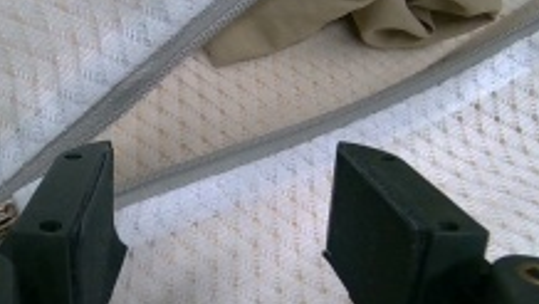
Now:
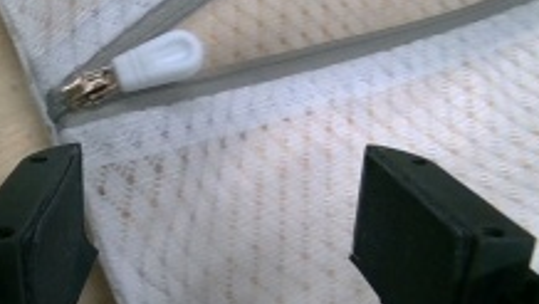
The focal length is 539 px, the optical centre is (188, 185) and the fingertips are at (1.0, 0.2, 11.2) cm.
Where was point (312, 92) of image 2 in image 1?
[219, 195]
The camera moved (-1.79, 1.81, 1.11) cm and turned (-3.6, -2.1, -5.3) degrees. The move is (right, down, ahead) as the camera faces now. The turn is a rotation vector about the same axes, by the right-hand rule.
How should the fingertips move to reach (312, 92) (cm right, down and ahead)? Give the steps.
In image 1: (219, 195)
Lens distortion: small
Corrected for the turn = (219, 195) rotated by (3.6, 2.1, 5.3) degrees = (239, 165)
Parallax in x = 239 - 312 = -73 px
Pixels from centre = 239 - 188 = 51 px
Depth = (focal length × move right - pixels from centre × move ahead) / parallax = (539 × (-1.79) - 51 × 1.11) / (-73) = (-964.81 - 56.61) / (-73) = -1021.42 / (-73) = 14.0 cm
Right of the camera = (x - centre x) × depth / focal length = (312 - 188) × 14.0 / 539 = 3.2 cm
Down from the camera = (y - centre y) × depth / focal length = (92 - 185) × 14.0 / 539 = -2.4 cm
From the fingertips = (right, down, depth) - fingertips = (3.2, -2.4, 14.0) - (1.0, 0.2, 11.2) = (2.2, -2.6, 2.8) cm
Between the fingers? no
